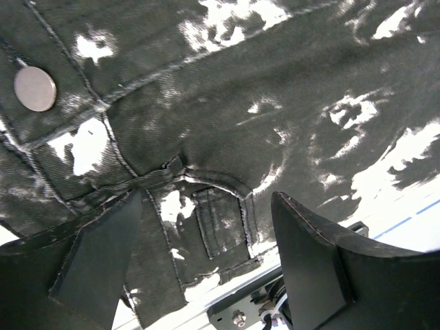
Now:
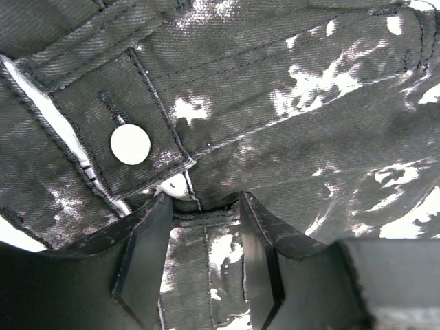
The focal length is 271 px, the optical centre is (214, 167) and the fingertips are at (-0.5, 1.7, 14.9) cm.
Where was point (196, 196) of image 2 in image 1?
[123, 157]
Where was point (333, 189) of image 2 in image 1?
[283, 134]
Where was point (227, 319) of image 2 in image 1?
[195, 279]
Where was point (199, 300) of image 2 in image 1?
[159, 260]
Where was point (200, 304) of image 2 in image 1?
[162, 265]
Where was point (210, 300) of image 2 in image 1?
[173, 260]
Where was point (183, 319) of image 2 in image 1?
[146, 279]
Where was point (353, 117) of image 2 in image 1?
[294, 56]
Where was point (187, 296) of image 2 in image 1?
[145, 256]
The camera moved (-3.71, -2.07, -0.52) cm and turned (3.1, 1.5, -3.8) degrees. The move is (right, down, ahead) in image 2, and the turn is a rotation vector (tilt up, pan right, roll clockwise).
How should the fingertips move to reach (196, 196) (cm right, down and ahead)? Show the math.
Same point in image 1: (123, 157)
Lens distortion: small
Corrected for the turn = (123, 157) rotated by (-3.1, -1.5, 3.8) degrees = (116, 165)
Parallax in x = 116 - 196 = -80 px
Pixels from centre = 116 - 214 = -98 px
Depth = (focal length * move right - pixels from centre * move ahead) / parallax = (271 * (-3.71) - (-98) * (-0.52)) / (-80) = (-1005.41 - 50.96) / (-80) = -1056.37 / (-80) = 13.2 cm
Right of the camera = (x - centre x) * depth / focal length = (196 - 214) * 13.2 / 271 = -0.9 cm
Down from the camera = (y - centre y) * depth / focal length = (196 - 167) * 13.2 / 271 = 1.4 cm
Offset = (right, down, depth) - fingertips = (-0.9, 1.4, 13.2) - (-0.5, 1.7, 14.9) = (-0.4, -0.3, -1.7) cm
Between the fingers? maybe
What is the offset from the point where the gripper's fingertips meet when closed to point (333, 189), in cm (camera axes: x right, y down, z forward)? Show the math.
Same point in image 1: (283, 134)
Lens distortion: small
Corrected for the turn = (283, 134) rotated by (-3.1, -1.5, 3.8) degrees = (277, 153)
Parallax in x = 277 - 333 = -56 px
Pixels from centre = 277 - 214 = 63 px
Depth = (focal length * move right - pixels from centre * move ahead) / parallax = (271 * (-3.71) - 63 * (-0.52)) / (-56) = (-1005.41 - (-32.76)) / (-56) = -972.65 / (-56) = 17.4 cm
Right of the camera = (x - centre x) * depth / focal length = (333 - 214) * 17.4 / 271 = 7.6 cm
Down from the camera = (y - centre y) * depth / focal length = (189 - 167) * 17.4 / 271 = 1.4 cm
Offset = (right, down, depth) - fingertips = (7.6, 1.4, 17.4) - (-0.5, 1.7, 14.9) = (8.1, -0.3, 2.5) cm
Between the fingers? no
